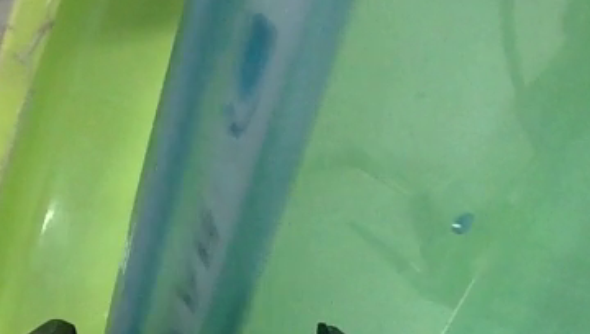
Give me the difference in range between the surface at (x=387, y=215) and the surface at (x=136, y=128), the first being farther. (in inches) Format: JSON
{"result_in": 2.4}
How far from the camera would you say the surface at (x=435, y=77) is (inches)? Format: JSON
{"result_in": 10.5}
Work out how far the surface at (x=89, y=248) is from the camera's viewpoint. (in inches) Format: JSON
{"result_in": 9.0}
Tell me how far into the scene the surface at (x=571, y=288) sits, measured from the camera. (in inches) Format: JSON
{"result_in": 13.1}
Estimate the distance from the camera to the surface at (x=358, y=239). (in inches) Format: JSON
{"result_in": 11.1}
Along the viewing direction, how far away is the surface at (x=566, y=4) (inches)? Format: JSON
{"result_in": 10.9}
